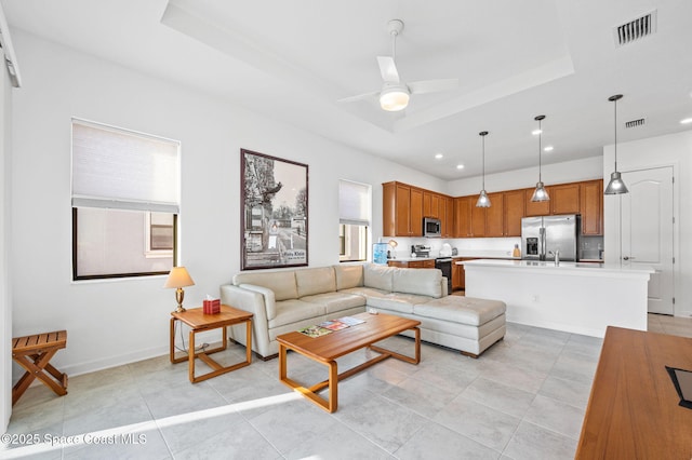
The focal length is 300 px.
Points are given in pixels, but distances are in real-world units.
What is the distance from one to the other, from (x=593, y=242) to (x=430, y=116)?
4.61 m

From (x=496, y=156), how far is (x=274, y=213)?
4483 mm

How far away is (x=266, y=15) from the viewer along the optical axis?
2584 millimetres

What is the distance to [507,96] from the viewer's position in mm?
3518

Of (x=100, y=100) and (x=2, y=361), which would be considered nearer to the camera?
(x=2, y=361)

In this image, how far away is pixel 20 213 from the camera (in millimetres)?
2504

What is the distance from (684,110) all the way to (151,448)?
6.56 meters

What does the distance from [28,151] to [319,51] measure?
8.81 ft

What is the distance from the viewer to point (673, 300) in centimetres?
486

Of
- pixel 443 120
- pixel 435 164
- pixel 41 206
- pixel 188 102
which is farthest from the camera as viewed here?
pixel 435 164

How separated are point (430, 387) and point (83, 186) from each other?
11.8 feet

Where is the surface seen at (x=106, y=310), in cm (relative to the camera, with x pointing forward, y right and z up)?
(289, -227, -76)

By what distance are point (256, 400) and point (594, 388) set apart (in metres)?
2.19

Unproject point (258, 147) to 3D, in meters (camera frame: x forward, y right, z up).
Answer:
(4.08, -1.16, 1.11)

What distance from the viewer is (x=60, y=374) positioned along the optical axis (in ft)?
8.21

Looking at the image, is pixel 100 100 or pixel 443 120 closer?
pixel 100 100

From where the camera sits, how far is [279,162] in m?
4.29

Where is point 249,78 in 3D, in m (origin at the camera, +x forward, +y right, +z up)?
(3.17, -1.01, 1.58)

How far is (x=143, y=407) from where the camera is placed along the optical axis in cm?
226

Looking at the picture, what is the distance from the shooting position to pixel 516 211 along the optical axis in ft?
22.5

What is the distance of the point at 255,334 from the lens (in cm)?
318

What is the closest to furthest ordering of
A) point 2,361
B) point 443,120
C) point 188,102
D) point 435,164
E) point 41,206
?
point 2,361 → point 41,206 → point 188,102 → point 443,120 → point 435,164

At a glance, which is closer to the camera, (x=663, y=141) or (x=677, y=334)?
(x=677, y=334)
